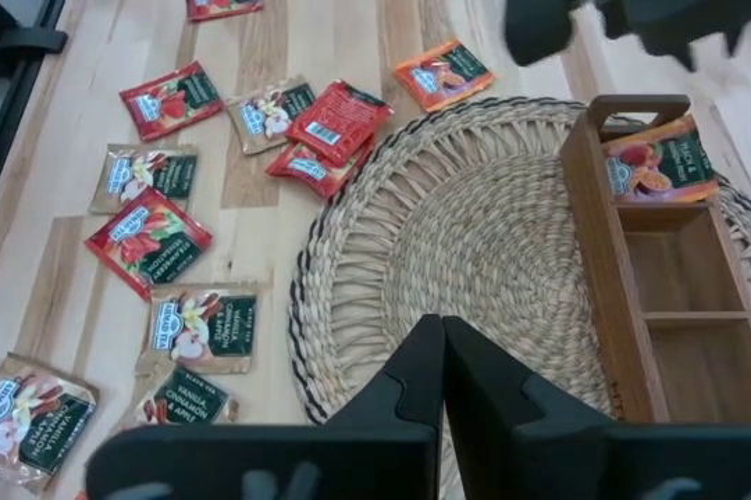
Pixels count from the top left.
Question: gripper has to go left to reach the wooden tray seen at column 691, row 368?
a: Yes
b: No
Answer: b: No

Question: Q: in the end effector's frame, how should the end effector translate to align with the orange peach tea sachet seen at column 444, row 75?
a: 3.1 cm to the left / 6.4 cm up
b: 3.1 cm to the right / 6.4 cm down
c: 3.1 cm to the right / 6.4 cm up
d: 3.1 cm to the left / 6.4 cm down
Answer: c: 3.1 cm to the right / 6.4 cm up

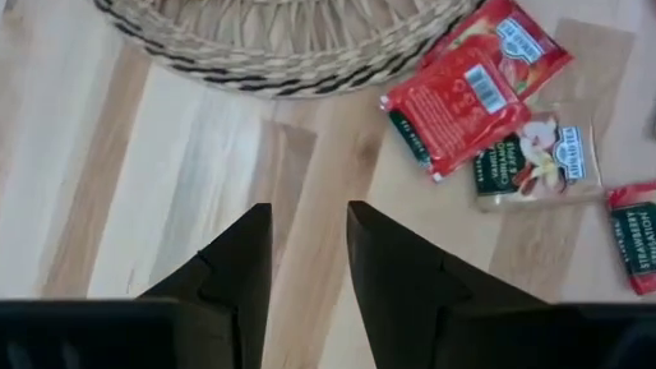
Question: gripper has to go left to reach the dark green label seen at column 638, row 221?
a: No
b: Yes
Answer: a: No

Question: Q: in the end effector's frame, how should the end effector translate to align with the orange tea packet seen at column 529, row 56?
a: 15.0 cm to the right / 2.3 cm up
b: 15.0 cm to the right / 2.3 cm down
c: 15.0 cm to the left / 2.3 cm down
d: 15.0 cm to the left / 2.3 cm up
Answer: a: 15.0 cm to the right / 2.3 cm up

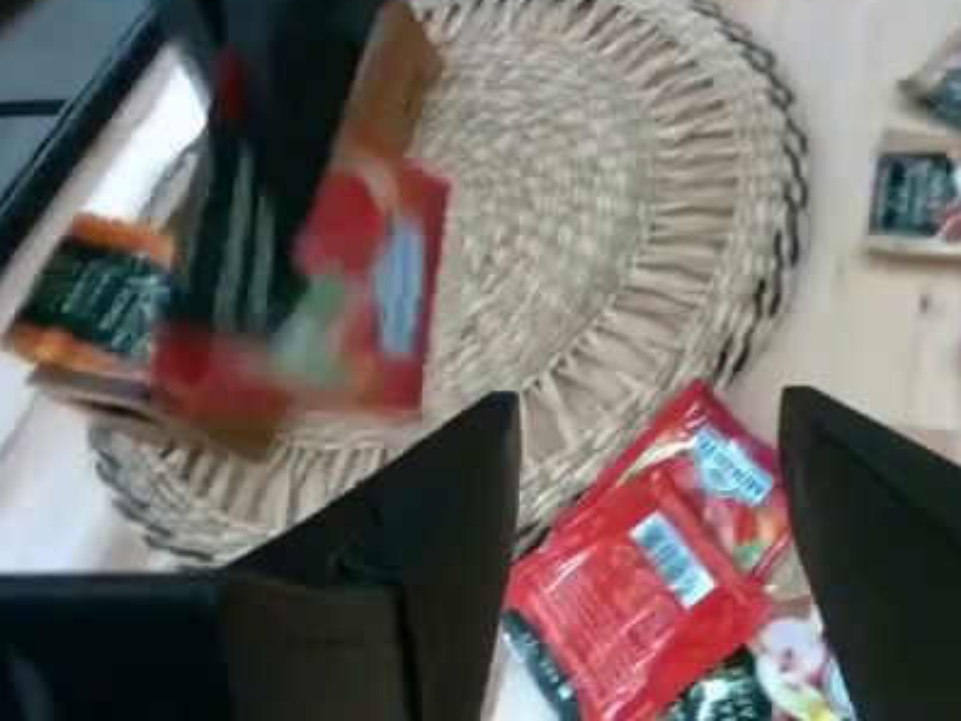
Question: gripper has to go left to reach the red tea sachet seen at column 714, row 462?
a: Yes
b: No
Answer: b: No

